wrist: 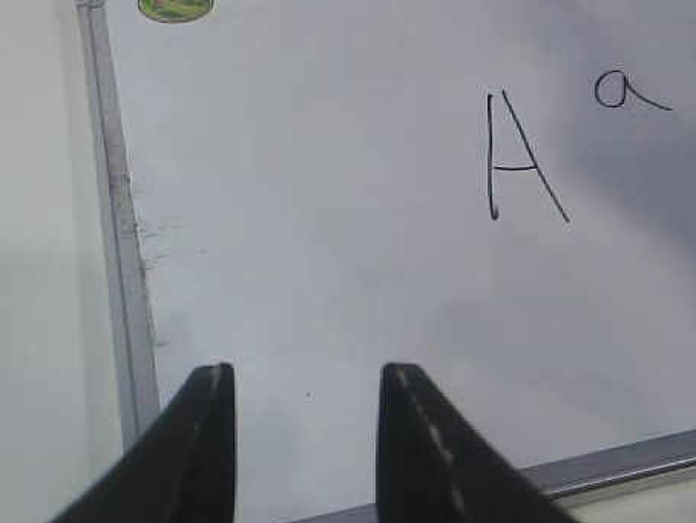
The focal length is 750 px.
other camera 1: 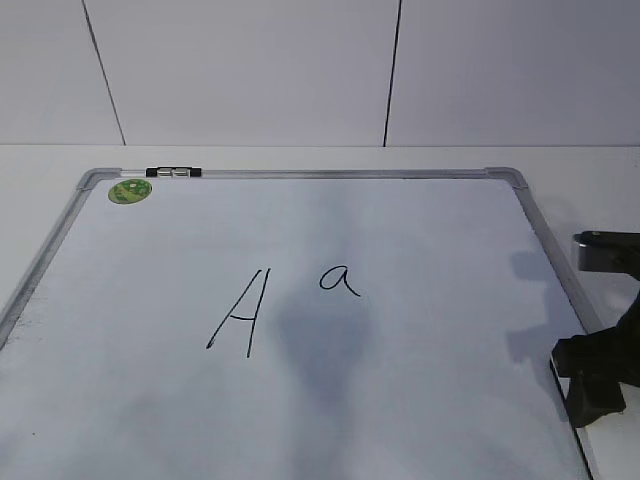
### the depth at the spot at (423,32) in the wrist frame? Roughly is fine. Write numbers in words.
Fifty-three centimetres.

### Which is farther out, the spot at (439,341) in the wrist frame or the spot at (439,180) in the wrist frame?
The spot at (439,180) in the wrist frame.

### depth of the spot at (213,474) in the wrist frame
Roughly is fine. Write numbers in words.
Ten centimetres.

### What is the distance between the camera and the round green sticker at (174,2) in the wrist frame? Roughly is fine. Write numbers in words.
Fifty-three centimetres.

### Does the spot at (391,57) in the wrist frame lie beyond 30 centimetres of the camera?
Yes.

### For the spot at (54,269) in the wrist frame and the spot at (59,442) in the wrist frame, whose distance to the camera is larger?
The spot at (54,269) in the wrist frame.

